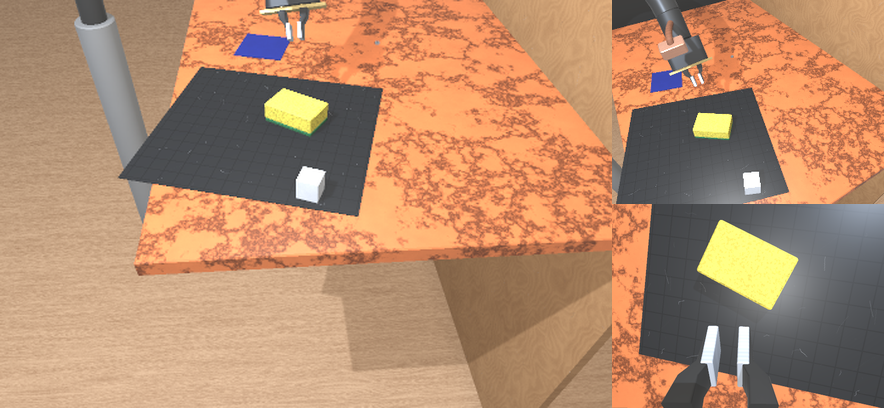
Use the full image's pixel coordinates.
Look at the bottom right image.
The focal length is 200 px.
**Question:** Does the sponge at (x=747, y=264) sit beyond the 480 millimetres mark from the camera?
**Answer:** no

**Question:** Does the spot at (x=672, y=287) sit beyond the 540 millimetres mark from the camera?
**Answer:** no

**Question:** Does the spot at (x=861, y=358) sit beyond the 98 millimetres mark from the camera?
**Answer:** yes

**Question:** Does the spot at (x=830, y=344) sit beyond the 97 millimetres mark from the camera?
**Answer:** yes

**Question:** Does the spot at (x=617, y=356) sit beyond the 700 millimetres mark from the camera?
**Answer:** no

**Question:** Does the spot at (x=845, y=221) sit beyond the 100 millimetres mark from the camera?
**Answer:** yes

